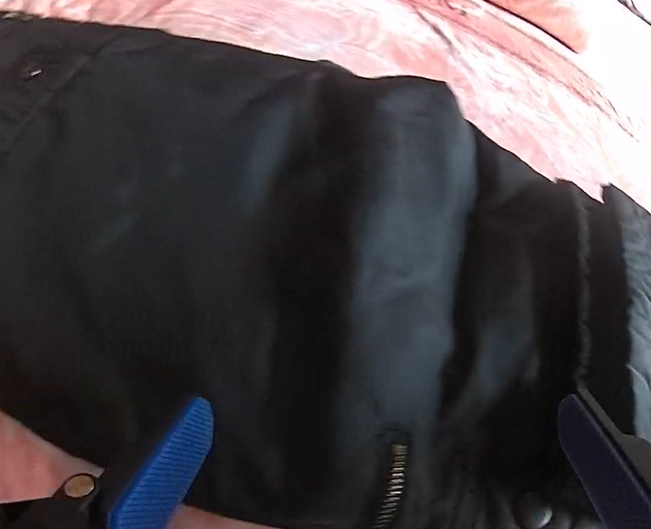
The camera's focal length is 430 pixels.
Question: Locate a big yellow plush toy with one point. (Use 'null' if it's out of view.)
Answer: null

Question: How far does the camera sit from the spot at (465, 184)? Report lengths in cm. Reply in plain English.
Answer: From the viewpoint of this photo, the spot at (465, 184) is 23.0 centimetres away.

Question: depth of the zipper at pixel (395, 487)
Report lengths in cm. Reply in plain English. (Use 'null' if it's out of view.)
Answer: The depth of the zipper at pixel (395, 487) is 14.0 centimetres.

